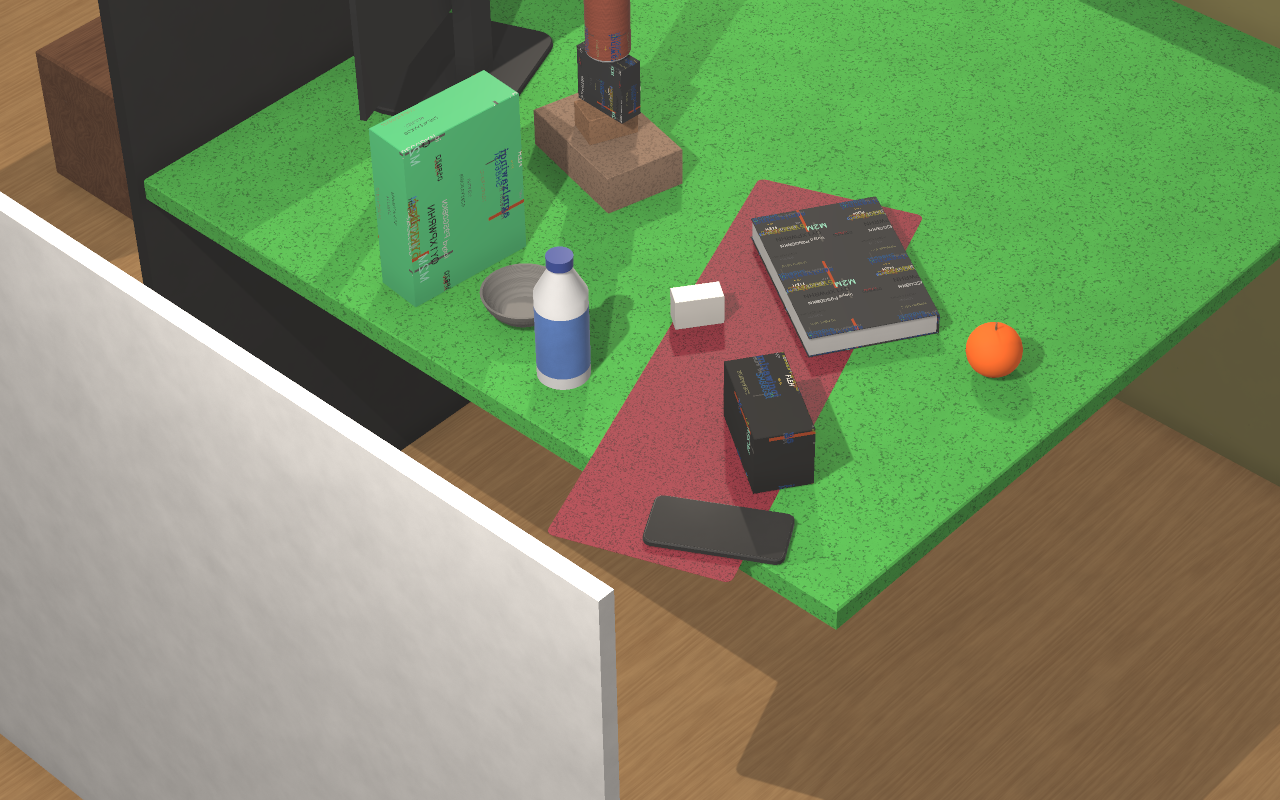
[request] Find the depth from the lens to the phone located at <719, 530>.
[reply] 3.06 metres
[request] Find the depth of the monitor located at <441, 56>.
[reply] 3.70 metres
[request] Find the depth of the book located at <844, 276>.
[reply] 3.33 metres
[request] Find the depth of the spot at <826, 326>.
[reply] 3.27 metres
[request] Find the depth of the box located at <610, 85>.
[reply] 3.43 metres
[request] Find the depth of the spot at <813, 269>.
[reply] 3.34 metres
